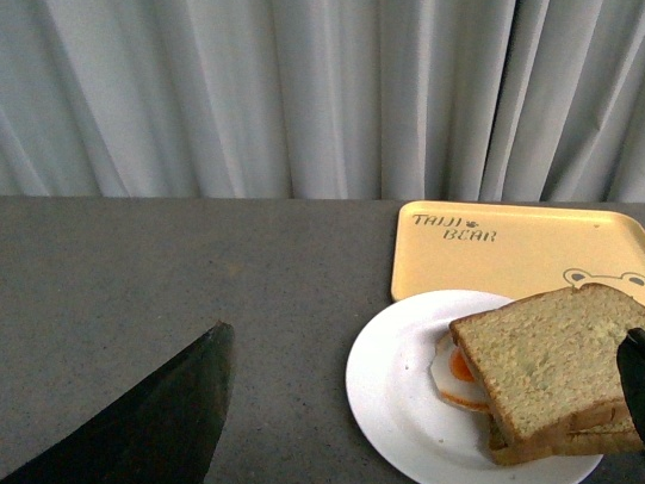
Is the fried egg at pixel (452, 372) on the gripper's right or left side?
My answer: right.
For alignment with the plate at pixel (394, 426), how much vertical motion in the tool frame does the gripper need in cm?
Move 22.5 centimeters down.
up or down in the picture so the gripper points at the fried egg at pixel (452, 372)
That's a move down.
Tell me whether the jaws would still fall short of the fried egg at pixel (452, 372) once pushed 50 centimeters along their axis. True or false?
false
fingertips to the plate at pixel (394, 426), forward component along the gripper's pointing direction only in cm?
It's 15.8 centimeters.
